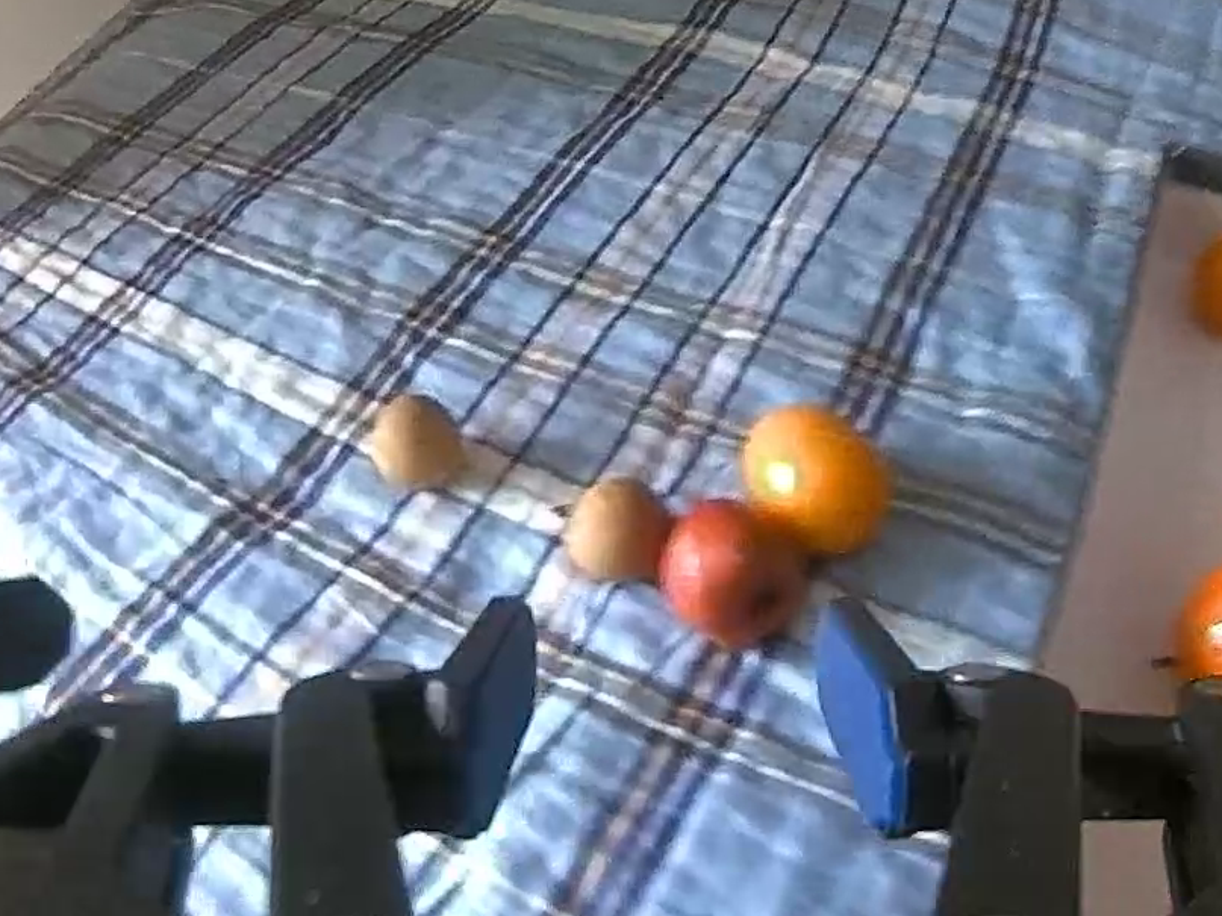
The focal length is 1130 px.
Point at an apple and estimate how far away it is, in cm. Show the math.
Location: (730, 571)
Edges: (669, 535), (794, 618)
Span in pixels = √((794 - 669)² + (618 - 535)²) = 150 px
Actual span ≈ 3.4 cm
Depth = focal length × actual span / span in pixels = 1130 × 3.4 / 150 = 25.6 cm
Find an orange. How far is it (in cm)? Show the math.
Location: (813, 480)
Edges: (751, 424), (878, 532)
Span in pixels = √((878 - 751)² + (532 - 424)²) = 167 px
Actual span ≈ 3.9 cm
Depth = focal length × actual span / span in pixels = 1130 × 3.9 / 167 = 26.4 cm
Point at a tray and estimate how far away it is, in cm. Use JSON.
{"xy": [1113, 510], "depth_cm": 26.6}
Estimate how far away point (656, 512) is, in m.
0.256
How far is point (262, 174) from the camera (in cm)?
39.6
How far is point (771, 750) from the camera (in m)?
0.228
